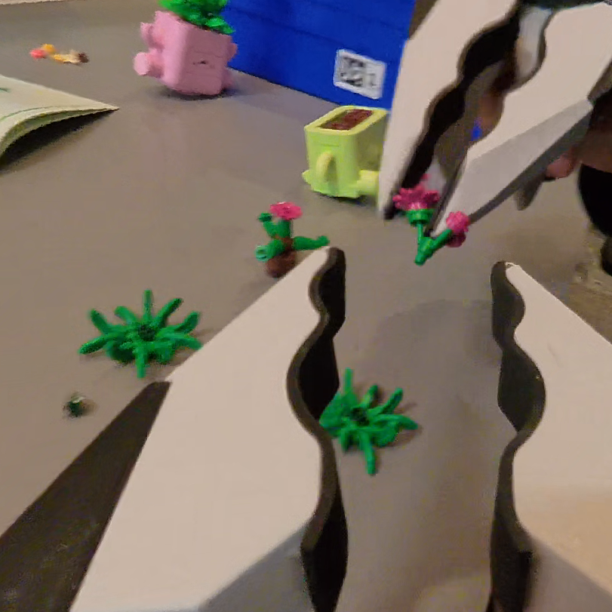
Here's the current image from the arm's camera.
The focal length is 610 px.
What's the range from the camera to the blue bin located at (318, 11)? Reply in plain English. I'd say 19.6 inches.
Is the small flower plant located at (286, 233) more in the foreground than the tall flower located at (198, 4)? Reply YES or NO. YES
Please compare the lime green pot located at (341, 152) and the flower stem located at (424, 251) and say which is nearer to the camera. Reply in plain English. It's the flower stem.
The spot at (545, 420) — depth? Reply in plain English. Its depth is about 3.2 inches.
